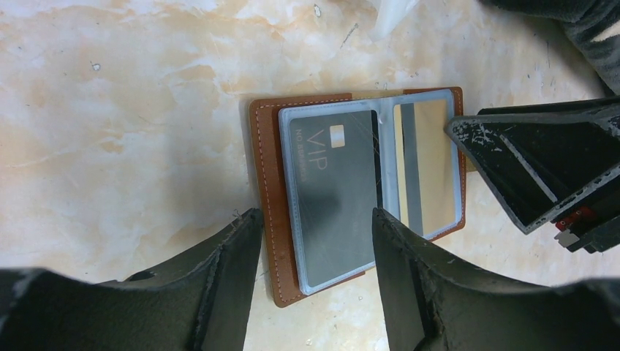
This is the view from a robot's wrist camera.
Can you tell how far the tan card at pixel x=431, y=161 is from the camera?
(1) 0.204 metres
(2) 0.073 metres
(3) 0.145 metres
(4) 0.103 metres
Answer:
(1)
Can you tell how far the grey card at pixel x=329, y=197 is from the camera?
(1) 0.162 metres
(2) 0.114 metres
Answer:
(1)
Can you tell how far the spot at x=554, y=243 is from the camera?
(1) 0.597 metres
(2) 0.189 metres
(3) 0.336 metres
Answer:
(3)
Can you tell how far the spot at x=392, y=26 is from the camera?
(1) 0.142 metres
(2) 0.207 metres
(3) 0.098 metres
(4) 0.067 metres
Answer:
(1)
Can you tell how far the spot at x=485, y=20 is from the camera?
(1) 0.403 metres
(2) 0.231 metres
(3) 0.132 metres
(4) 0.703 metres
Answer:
(2)
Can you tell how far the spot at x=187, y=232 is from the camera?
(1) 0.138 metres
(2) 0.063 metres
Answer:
(1)
